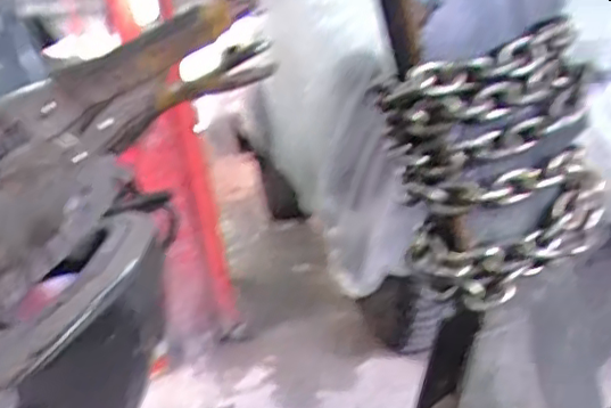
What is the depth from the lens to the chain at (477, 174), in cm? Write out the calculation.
Edges: (430, 62), (483, 312)
Real size across the view ≈ 24.6 cm
Size in the image = √((483 - 430)² + (312 - 62)²) = 256 px
Focal length ≈ 690 px
Depth = focal length · real size / size in the image = 690 · 24.6 / 256 = 66.3 cm
